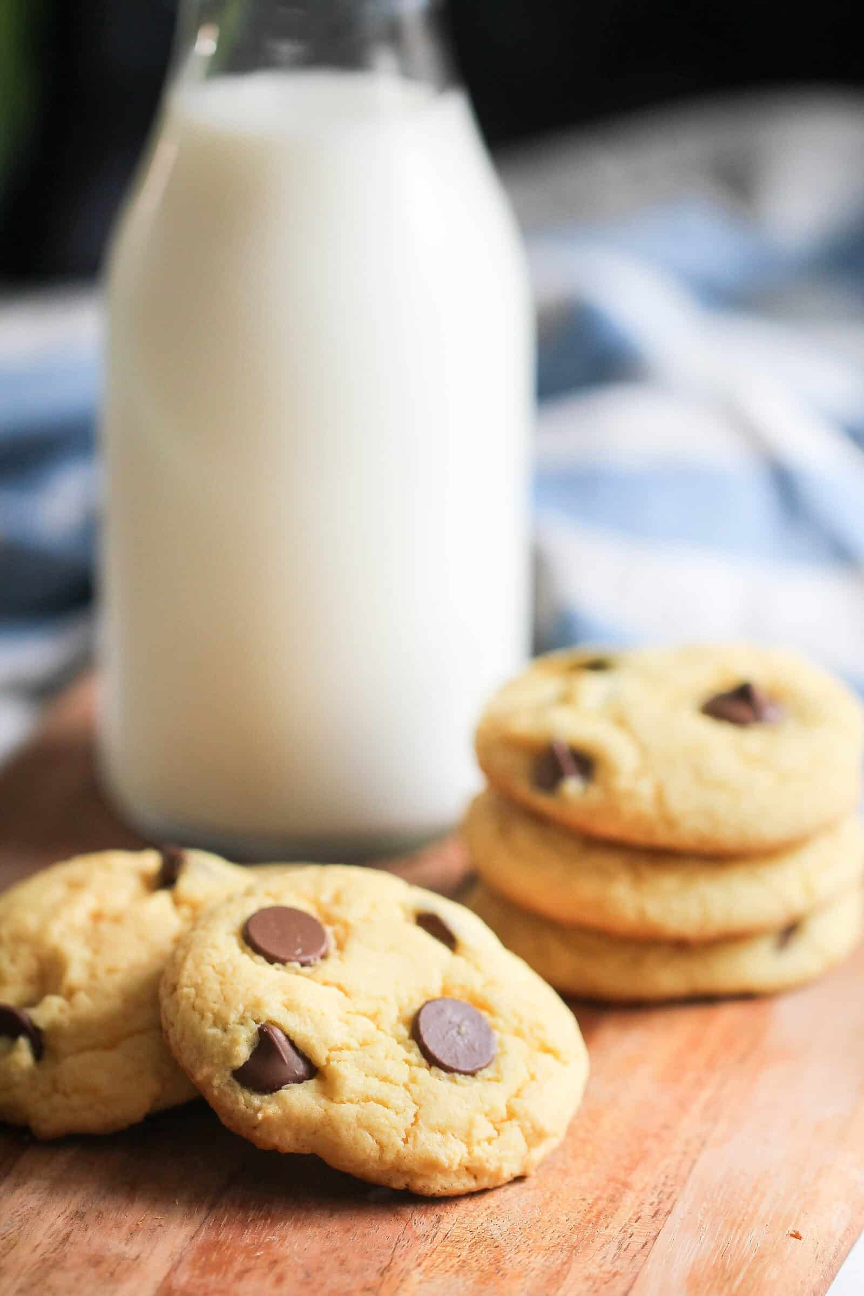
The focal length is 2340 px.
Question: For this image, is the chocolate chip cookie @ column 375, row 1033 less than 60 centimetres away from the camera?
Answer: Yep.

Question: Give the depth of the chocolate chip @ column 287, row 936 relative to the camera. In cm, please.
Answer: 31.3 centimetres.

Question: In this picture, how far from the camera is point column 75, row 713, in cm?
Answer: 46.8 centimetres.

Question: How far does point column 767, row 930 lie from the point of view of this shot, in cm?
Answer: 35.3 centimetres.

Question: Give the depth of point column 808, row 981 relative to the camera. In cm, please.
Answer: 36.3 centimetres.

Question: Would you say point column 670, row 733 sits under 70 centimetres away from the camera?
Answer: Yep.

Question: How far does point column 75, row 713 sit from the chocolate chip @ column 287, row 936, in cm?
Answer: 16.6 centimetres.

